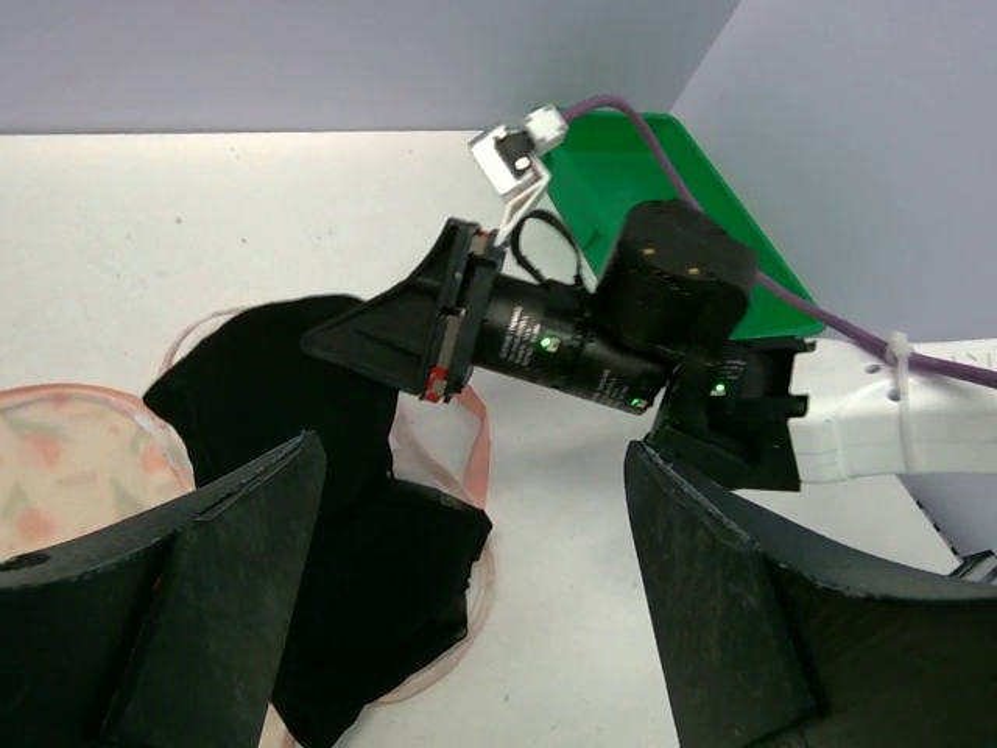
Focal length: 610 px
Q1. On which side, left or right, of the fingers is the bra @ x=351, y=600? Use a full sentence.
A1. From the hand's current position, the bra @ x=351, y=600 is to the left.

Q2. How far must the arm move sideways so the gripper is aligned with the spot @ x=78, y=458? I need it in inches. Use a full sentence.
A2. With respect to the gripper tips, the lateral displacement of the spot @ x=78, y=458 is 11.1 inches left.

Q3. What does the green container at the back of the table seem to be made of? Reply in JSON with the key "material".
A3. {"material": "plastic"}

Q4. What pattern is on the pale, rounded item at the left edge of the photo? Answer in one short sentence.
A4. It has a print of blurry peach and green shapes, like flowers and leaves.

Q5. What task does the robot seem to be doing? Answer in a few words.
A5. Handling a black fabric item

